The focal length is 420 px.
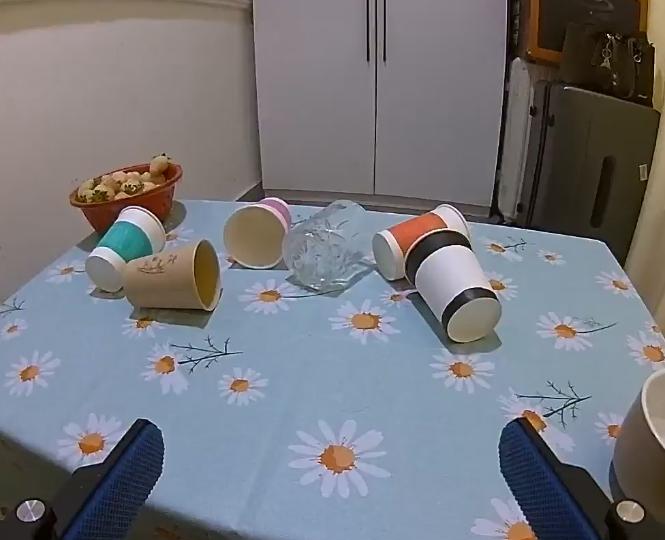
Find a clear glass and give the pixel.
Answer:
[327,246]

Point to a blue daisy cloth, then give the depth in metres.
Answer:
(334, 375), 0.331 metres

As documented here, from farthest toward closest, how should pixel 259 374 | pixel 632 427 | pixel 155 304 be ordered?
pixel 155 304 → pixel 259 374 → pixel 632 427

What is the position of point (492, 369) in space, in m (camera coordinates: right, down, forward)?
(0.137, 0.083, 0.331)

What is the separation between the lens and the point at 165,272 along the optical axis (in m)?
0.380

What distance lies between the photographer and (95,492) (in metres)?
0.069

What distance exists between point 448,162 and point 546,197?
581 mm

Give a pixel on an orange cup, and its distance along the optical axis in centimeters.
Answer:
(413, 233), 43.5 centimeters

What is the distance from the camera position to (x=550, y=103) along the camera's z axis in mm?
1065

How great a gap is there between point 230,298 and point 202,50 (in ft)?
3.982

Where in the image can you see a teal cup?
[126, 256]

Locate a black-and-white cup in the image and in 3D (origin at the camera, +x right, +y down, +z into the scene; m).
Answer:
(456, 287), at (0.107, 0.014, 0.349)

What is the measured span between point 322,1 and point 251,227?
1413mm

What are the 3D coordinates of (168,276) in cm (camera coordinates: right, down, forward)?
(-15.6, 0.4, 37.9)

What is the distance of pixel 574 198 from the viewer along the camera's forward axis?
1.088 metres

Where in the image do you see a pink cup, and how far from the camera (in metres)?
(257, 232), 0.470 metres

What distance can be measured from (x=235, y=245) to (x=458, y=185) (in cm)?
140.8

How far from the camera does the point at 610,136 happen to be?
37.95 inches

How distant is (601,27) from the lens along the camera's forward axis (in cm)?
88.6

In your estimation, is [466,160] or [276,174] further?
[276,174]

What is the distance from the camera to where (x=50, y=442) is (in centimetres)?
25.5

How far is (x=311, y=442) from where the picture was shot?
0.271 m

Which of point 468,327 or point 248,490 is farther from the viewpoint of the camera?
point 468,327
